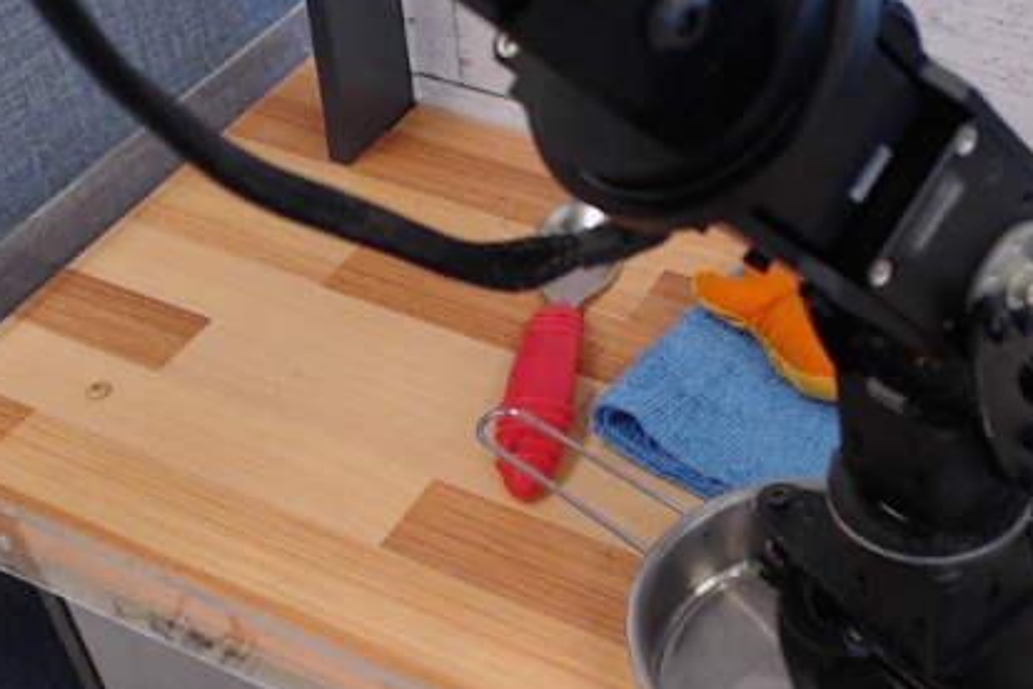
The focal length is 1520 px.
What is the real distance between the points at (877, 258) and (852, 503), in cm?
8.7
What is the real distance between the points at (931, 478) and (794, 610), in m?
0.088
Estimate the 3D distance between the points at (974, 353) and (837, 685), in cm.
14.7
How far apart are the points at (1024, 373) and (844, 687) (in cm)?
14.1
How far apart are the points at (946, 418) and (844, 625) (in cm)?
10.3
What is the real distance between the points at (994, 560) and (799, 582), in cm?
7.6
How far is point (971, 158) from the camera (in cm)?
21.5
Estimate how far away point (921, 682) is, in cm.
33.7
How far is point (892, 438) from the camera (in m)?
0.274
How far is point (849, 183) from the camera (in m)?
0.209
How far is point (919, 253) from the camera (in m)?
0.218
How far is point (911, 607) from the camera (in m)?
0.305
